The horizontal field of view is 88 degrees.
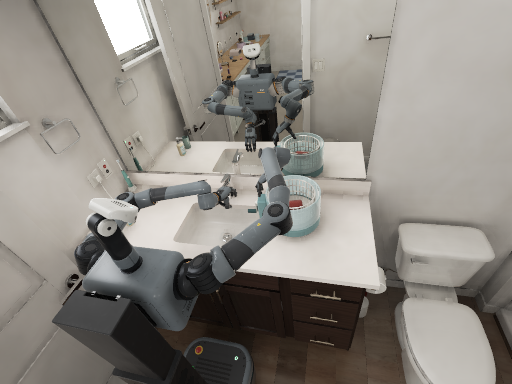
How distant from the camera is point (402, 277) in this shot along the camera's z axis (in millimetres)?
1580

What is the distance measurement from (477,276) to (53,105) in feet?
8.730

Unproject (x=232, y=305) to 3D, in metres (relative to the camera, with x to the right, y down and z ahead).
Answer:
(-0.138, 0.668, 1.566)

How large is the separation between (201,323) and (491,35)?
2.208 m

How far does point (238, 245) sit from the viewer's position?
819 mm

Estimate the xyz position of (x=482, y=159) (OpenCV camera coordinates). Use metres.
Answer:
(1.040, -0.149, 1.220)

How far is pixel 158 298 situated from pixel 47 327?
84.0 centimetres

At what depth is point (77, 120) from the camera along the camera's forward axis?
143.9 cm

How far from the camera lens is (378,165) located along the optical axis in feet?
4.459

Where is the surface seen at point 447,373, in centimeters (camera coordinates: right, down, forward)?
(87.3, 82.7, 121.2)

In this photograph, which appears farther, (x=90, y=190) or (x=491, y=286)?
(x=491, y=286)

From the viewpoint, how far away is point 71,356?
1.299 m

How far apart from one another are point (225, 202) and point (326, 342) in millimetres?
1008

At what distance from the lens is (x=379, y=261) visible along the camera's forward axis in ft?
6.065

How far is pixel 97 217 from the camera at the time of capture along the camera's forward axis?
0.680 m

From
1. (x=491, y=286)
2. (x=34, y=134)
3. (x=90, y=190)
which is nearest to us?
(x=34, y=134)

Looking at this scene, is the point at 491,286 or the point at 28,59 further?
the point at 491,286

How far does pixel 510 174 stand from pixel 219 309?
1669 mm

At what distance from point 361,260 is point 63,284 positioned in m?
1.370

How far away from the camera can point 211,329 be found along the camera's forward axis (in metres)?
1.922

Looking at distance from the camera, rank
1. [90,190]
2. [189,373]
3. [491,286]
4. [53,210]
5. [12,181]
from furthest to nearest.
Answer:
[491,286] > [90,190] > [53,210] > [12,181] > [189,373]

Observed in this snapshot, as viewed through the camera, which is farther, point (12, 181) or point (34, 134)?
point (34, 134)

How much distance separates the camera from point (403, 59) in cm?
103.2
